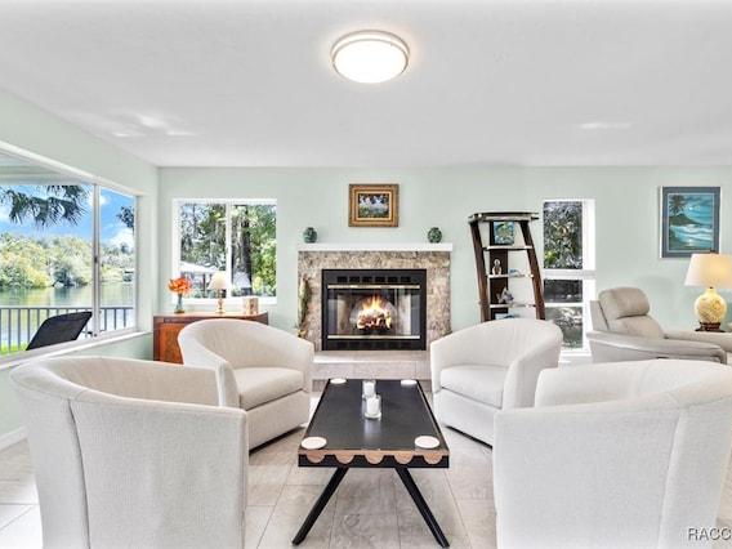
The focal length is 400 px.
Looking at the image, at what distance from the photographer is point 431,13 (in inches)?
72.4

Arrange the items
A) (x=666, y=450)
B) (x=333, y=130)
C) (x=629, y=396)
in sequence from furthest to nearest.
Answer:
(x=333, y=130)
(x=629, y=396)
(x=666, y=450)

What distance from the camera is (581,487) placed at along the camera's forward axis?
1275 mm

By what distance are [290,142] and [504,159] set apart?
2239 millimetres

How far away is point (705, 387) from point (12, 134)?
4.01 meters

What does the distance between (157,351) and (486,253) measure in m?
3.73

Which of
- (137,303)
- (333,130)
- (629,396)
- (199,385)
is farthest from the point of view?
(137,303)

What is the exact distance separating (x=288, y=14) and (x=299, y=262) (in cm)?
295

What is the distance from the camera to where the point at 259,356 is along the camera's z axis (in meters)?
3.08

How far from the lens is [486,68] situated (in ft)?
7.65

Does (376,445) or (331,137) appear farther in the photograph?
(331,137)

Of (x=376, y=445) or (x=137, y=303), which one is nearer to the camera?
(x=376, y=445)

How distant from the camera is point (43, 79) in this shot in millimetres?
2519

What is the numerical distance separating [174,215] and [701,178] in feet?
19.8

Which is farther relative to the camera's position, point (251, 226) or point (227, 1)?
point (251, 226)

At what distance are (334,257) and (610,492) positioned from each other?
3.60 metres

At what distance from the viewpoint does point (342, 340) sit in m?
4.58

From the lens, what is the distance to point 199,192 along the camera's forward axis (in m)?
4.62

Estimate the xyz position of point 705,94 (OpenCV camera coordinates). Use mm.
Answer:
(2300, -1216, 2680)

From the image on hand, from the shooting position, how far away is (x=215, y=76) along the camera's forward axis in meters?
2.45

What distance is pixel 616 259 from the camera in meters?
4.54

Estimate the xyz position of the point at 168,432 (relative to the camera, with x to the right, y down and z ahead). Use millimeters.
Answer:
(-623, 498, 1266)

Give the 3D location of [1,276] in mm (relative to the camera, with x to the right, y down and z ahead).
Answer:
(-2519, 14, 2792)
